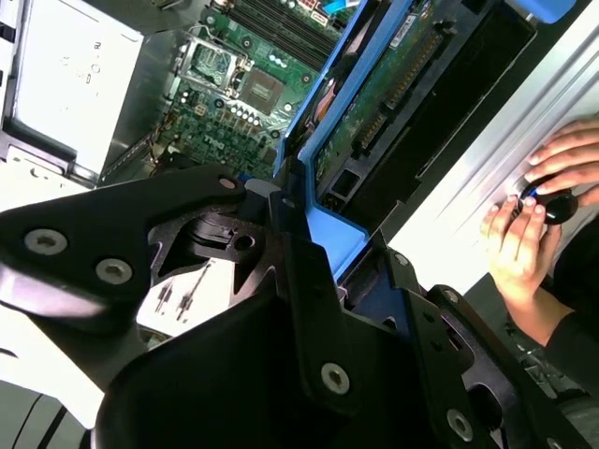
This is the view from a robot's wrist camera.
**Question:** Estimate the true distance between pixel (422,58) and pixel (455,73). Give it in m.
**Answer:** It comes to 0.011 metres.

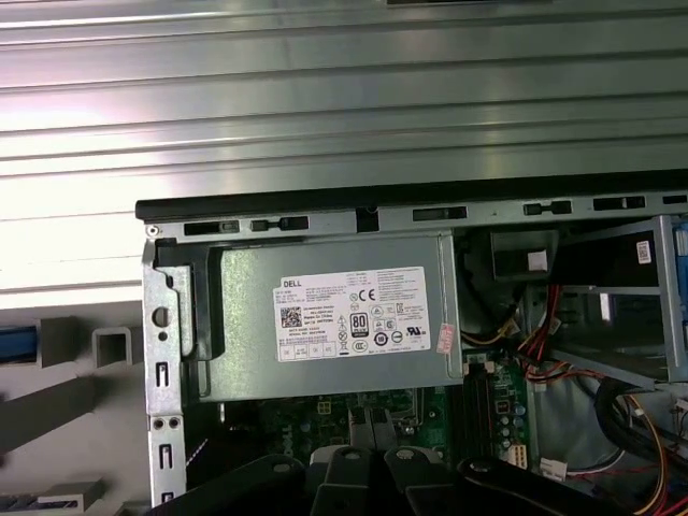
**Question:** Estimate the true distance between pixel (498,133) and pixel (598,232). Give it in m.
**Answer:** It comes to 0.152 metres.

